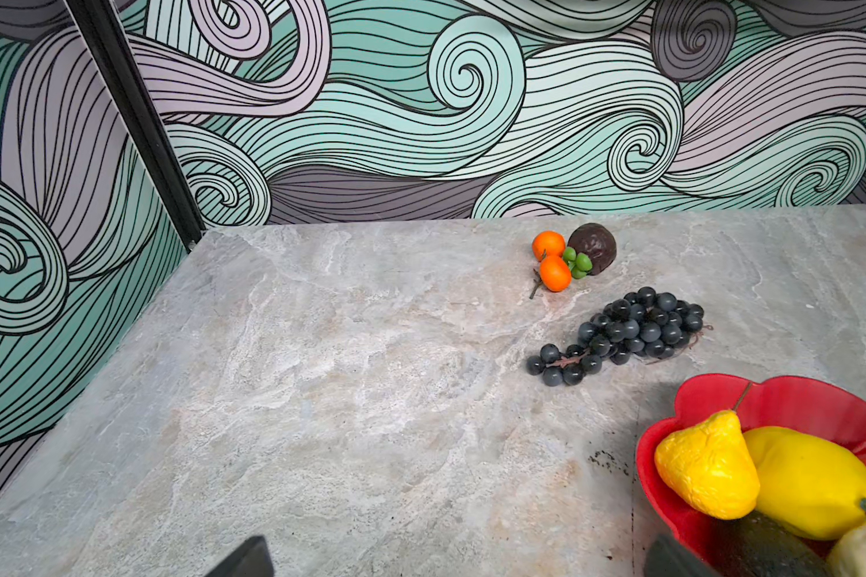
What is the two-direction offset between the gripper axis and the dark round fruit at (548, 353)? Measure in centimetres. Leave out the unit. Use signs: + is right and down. (9.0, 9.8)
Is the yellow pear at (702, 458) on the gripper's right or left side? right
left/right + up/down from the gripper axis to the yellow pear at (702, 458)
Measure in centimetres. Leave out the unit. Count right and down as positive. (15.4, 8.7)
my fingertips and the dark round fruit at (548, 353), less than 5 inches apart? no
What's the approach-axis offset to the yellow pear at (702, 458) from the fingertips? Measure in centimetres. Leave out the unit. 11.8
